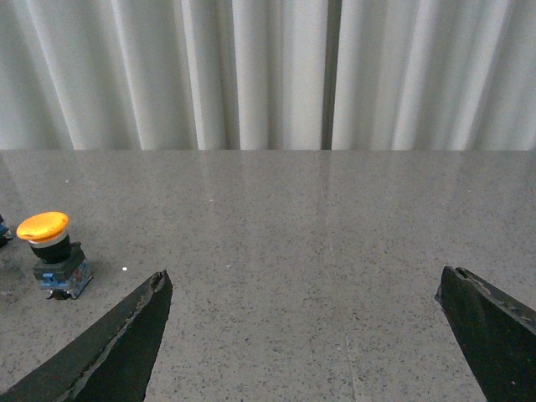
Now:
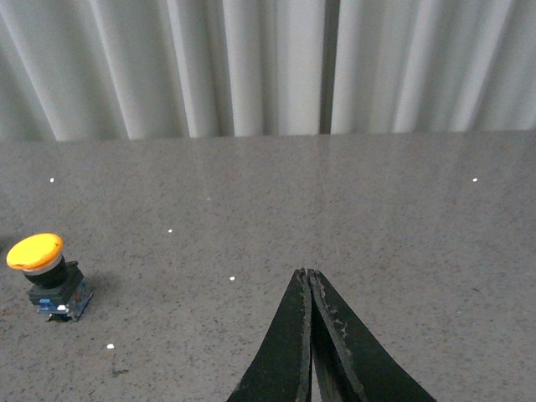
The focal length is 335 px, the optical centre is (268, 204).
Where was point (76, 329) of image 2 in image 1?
[76, 304]
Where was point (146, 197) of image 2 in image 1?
[152, 197]
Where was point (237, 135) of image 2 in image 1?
[242, 148]
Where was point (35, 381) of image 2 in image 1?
[34, 345]
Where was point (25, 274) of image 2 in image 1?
[32, 246]
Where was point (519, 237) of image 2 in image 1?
[511, 241]
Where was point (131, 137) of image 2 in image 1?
[143, 148]
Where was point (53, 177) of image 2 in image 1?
[68, 179]
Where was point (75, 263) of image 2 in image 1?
[79, 243]
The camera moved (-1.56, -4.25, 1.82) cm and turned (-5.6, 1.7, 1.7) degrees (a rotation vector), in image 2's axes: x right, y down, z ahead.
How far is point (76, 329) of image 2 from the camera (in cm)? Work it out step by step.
In image 1: (76, 304)
Lens distortion: small
Corrected for the turn = (76, 304) rotated by (5.6, -1.7, -1.7) degrees = (70, 276)
Disparity in y = 276 - 329 = -53 px
Pixels from centre = 276 - 204 = 72 px
Depth = (focal length × move down - pixels from centre × move ahead) / disparity = (335 × (-4.25) - 72 × 1.82) / (-53) = (-1423.75 - 131.04) / (-53) = -1554.79 / (-53) = 29.3 cm
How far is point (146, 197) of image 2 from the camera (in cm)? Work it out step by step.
In image 1: (152, 197)
Lens distortion: small
Corrected for the turn = (152, 197) rotated by (5.6, -1.7, -1.7) degrees = (139, 167)
Disparity in y = 167 - 197 = -30 px
Pixels from centre = 167 - 204 = -37 px
Depth = (focal length × move down - pixels from centre × move ahead) / disparity = (335 × (-4.25) - (-37) × 1.82) / (-30) = (-1423.75 - (-67.34)) / (-30) = -1356.41 / (-30) = 45.2 cm
